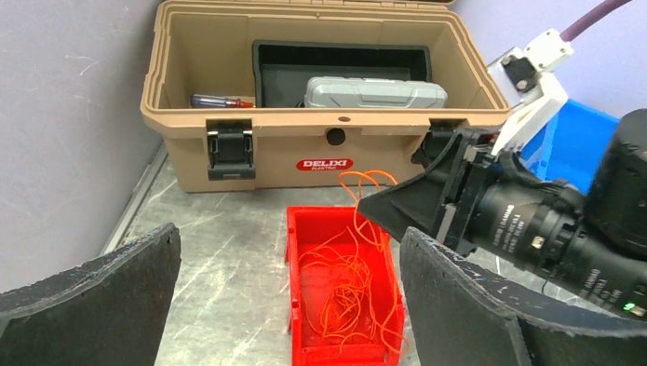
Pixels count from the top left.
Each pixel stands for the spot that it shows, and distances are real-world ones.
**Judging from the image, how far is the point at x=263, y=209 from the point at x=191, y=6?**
The segment joining the point at x=263, y=209 and the point at x=191, y=6 has a length of 30.0 cm.

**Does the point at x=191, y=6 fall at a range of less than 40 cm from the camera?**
no

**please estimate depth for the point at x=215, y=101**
The range from the camera to the point at x=215, y=101 is 66.4 cm.

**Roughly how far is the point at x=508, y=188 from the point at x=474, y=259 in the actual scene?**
The actual distance between the point at x=508, y=188 and the point at x=474, y=259 is close to 34.3 cm.

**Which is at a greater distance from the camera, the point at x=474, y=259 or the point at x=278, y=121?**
Depth comparison of the point at x=474, y=259 and the point at x=278, y=121: the farther is the point at x=474, y=259.

